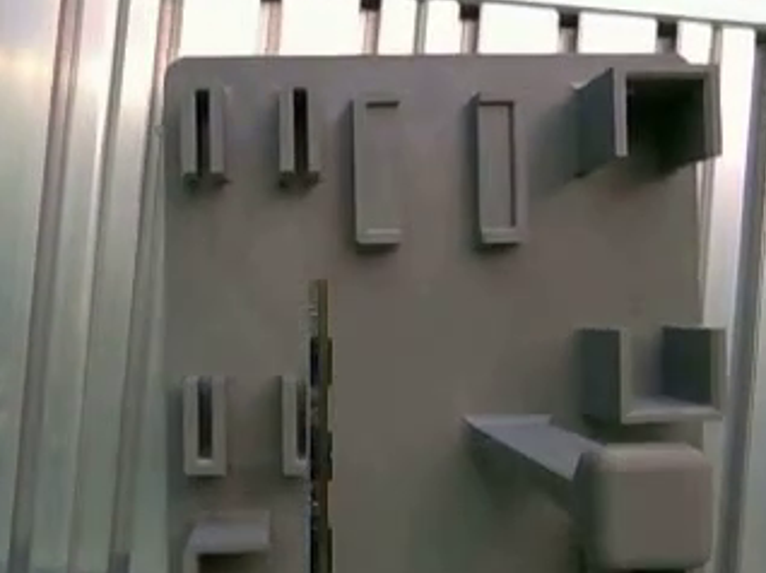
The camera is 37.6cm above the table.
